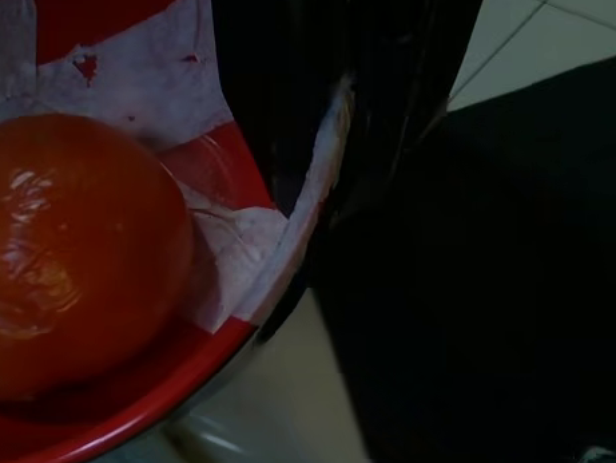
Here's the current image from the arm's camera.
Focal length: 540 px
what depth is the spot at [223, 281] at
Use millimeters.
It's roughly 118 mm from the lens.

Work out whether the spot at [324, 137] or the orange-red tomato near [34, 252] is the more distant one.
The orange-red tomato near [34, 252].

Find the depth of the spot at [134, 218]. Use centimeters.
Close to 10.4 cm.

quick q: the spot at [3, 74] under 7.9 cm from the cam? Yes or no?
no

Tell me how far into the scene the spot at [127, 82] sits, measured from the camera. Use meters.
0.142 m, roughly.

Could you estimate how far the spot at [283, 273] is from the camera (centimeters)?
I'd say 7.0 cm.

